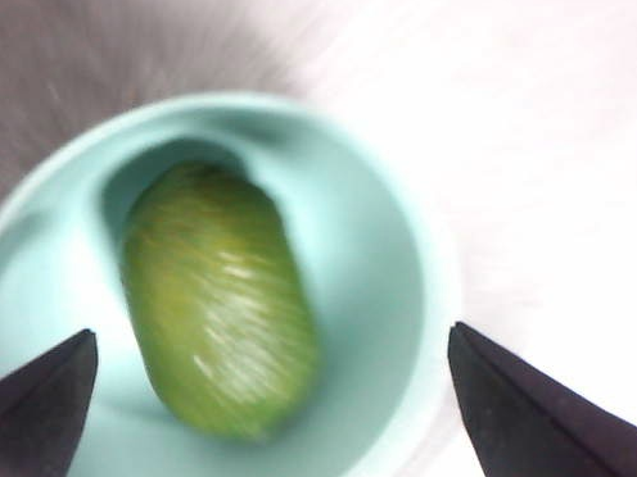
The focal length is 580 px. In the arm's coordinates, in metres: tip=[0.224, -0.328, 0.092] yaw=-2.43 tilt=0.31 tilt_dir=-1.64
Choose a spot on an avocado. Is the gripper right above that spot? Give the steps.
Avocado: at (218, 307)
Spot straight below the gripper: (255, 302)
Gap right in the picture ≈ -0.009 m
Gap up in the picture ≈ 0.000 m
Picture right, in the arm's axes = (cos(yaw), sin(yaw)) = (cos(-2.43), sin(-2.43)) = (-0.757, -0.653)
Picture up, in the arm's axes = (-sin(yaw), cos(yaw)) = (0.653, -0.757)
Move = gap right × picture right + gap up × picture up = -0.009 × (-0.757, -0.653) + 0.000 × (0.653, -0.757) = (0.007, 0.006) m
Target = tip + move = (0.224, -0.328) + (0.007, 0.006) = (0.231, -0.322) m
Distance to move = √(0.007² + 0.006²) = 0.009 m
Lined up (within 0.02 m)? 0.009 < 0.02, so yes
